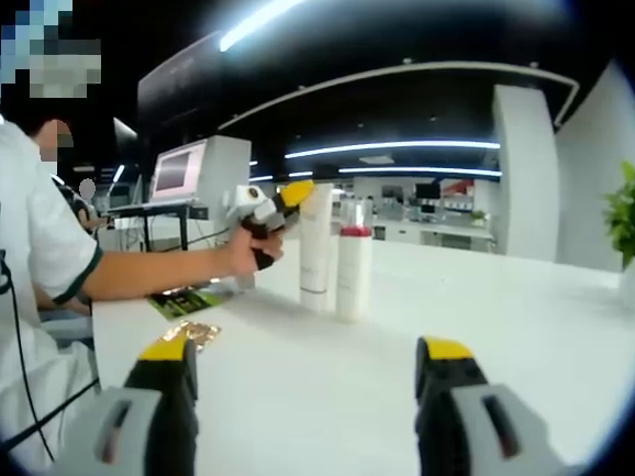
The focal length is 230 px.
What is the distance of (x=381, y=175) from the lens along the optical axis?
5.198 metres

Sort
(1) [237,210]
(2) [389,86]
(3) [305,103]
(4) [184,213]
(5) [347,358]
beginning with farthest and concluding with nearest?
(3) [305,103], (2) [389,86], (4) [184,213], (1) [237,210], (5) [347,358]

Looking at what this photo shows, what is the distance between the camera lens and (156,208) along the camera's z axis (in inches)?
24.25

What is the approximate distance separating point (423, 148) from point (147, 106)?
495.6cm

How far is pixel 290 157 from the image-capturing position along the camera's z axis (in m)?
5.436

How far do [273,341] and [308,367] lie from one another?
2.44 inches

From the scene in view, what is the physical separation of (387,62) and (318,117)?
2.039 metres

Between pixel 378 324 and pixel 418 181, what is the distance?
5321mm

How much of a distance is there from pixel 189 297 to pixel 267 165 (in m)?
5.906

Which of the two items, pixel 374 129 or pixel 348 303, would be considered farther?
pixel 374 129

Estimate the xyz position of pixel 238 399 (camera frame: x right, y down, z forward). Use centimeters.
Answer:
(-6.4, 13.5, 14.9)

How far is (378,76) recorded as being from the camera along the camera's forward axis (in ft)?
7.840

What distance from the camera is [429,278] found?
503 mm

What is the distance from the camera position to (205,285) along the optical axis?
0.407m

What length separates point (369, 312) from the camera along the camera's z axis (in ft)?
1.097

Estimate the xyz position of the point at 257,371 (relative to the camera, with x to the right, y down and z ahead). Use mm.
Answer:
(-56, 129, 191)

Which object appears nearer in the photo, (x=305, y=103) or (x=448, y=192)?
(x=305, y=103)

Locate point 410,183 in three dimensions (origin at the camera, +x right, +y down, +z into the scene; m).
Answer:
(2.169, -1.278, 4.974)

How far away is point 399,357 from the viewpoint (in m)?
0.217

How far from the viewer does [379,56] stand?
76.57 inches

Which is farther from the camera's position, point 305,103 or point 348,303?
point 305,103

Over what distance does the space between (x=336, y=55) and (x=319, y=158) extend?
10.717 feet

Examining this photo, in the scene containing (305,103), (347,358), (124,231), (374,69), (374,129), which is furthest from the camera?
(374,129)
